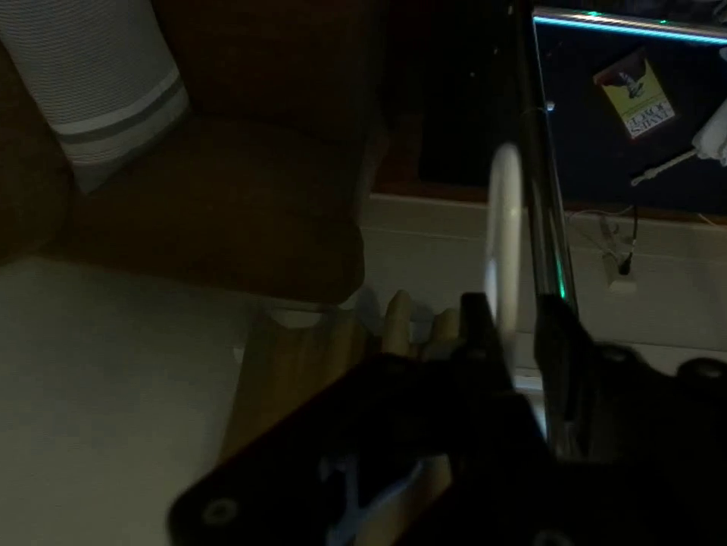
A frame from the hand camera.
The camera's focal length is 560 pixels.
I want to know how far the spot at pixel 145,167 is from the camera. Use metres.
1.197 m
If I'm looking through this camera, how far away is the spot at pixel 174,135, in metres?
1.254 m
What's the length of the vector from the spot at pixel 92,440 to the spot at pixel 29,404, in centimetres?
17.6 cm
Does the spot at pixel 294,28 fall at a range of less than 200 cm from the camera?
yes
